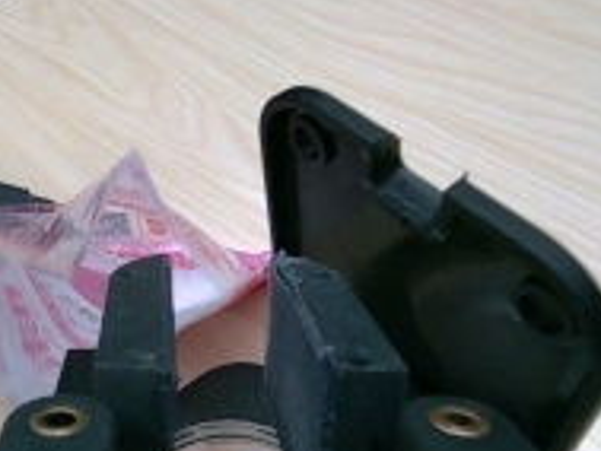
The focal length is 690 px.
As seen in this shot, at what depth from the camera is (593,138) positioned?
34.6cm

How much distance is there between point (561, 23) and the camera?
1.328ft

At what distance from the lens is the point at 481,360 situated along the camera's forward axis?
0.399ft

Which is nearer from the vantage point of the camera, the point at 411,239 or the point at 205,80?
the point at 411,239

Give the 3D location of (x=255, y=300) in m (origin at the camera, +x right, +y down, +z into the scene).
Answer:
(-0.020, 0.032, 0.293)

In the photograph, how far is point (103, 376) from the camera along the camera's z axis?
0.238 ft

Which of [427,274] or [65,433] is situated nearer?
[65,433]

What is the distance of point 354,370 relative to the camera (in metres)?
0.077

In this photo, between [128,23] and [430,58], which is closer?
[430,58]

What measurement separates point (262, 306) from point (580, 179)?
0.150 metres

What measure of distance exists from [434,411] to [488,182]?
0.267 m

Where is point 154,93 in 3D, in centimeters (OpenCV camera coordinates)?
(-8.3, -7.5, 38.8)

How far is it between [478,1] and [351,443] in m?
0.387

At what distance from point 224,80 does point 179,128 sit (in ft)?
0.140

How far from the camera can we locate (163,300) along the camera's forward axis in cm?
9.1

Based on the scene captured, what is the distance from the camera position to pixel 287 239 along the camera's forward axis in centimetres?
15.9

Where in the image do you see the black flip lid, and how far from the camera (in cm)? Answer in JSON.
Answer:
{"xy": [424, 271], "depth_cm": 12.0}

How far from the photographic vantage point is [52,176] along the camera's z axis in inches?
13.75
